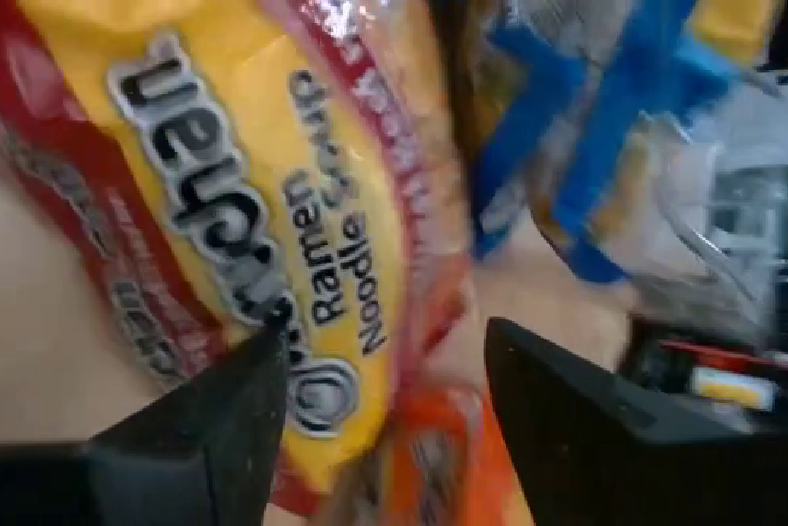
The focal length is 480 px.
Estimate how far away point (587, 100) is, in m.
0.14
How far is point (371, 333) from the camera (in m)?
0.11
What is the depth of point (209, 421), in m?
0.06
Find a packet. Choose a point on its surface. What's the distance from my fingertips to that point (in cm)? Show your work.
Where the fingertips would meet: at (389, 345), depth ≈ 10.9 cm
Packet: at (218, 130), depth ≈ 8.2 cm
Forward = object depth − fingertip depth = 8.2 − 10.9 = -2.7 cm
Right of the fingertips ≈ -3.2 cm
Down from the fingertips ≈ -4.2 cm
Total distance = √(forward² + right² + down²) = √((-2.7)² + (-3.2)² + (-4.2)²) = 5.9 cm
